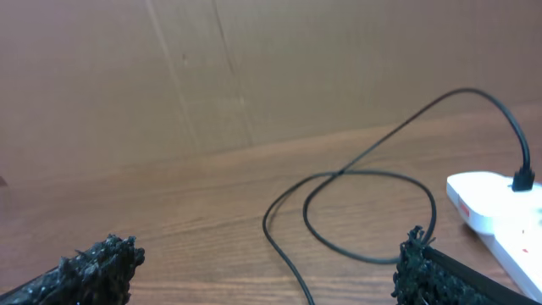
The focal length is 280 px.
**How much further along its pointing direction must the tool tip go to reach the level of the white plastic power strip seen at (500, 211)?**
13.7 cm

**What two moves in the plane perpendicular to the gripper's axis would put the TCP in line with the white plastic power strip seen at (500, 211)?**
right 21.4 cm, then down 8.5 cm

